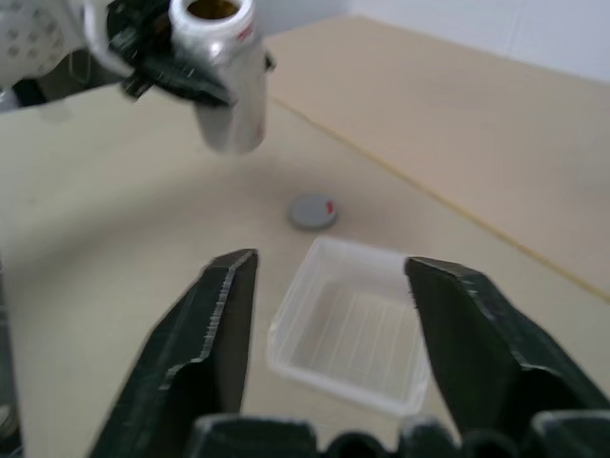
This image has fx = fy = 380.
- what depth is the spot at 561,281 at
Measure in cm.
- ~30.7 centimeters
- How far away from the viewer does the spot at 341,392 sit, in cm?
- ~25.3 centimeters
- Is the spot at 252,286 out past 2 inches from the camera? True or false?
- True
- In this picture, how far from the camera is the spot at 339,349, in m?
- ~0.277 meters
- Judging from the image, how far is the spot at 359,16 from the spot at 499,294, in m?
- ~0.967 meters
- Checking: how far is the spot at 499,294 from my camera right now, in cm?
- ~7.2 centimeters
